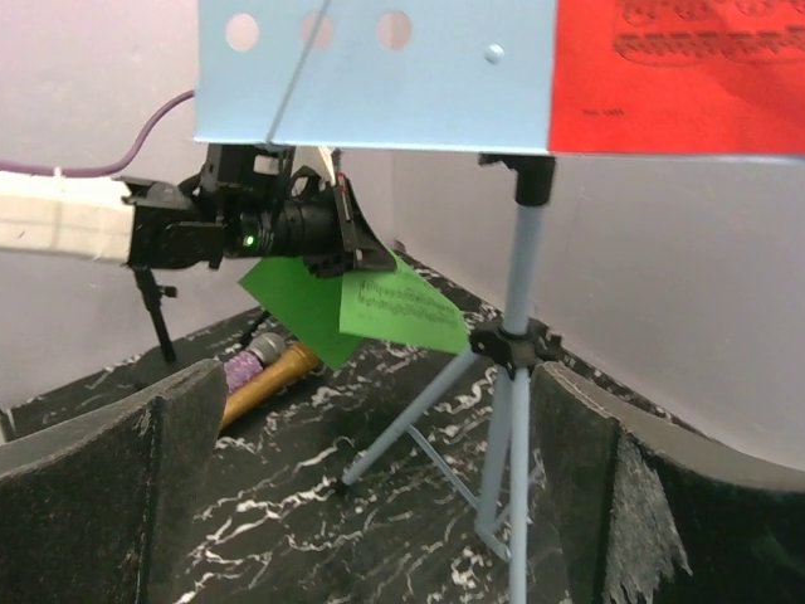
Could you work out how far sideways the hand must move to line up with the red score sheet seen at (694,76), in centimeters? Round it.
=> right: 15
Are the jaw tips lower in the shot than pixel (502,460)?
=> no
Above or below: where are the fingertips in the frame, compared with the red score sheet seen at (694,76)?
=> below
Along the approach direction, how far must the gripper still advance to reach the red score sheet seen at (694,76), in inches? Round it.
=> 7
